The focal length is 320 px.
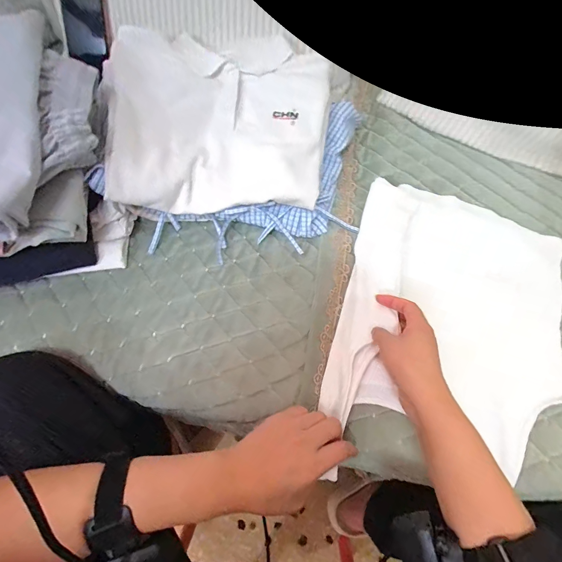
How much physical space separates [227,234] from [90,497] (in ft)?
1.104

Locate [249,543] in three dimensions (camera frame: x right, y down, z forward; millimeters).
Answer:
(-65, 547, 672)

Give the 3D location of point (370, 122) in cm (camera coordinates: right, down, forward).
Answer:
(16.5, -29.5, 59.9)

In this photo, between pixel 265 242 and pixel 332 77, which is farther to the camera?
pixel 332 77

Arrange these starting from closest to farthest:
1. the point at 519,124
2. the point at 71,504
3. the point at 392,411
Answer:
the point at 71,504
the point at 392,411
the point at 519,124

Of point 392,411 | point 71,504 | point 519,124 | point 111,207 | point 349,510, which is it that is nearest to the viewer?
point 71,504

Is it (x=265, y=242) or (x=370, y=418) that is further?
(x=265, y=242)

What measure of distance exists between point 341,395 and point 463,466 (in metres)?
0.147

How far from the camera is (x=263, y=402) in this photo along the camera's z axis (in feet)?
1.286

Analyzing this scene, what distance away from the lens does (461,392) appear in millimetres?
387

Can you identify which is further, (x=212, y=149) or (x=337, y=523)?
(x=337, y=523)

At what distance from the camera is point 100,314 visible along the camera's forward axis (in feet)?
1.395

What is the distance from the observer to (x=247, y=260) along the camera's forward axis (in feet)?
1.526

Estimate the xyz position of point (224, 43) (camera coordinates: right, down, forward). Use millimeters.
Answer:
(-93, -389, 528)

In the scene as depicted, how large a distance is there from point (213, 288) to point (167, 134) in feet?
0.780

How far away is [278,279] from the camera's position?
455 mm

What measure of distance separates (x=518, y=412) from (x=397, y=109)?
525mm

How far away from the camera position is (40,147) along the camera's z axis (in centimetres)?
35.9

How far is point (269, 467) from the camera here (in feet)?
0.995

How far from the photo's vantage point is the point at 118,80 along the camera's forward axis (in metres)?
0.472

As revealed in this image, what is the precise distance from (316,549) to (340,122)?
32.57 inches

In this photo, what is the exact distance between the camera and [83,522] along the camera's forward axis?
0.262m

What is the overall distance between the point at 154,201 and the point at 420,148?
1.495 feet
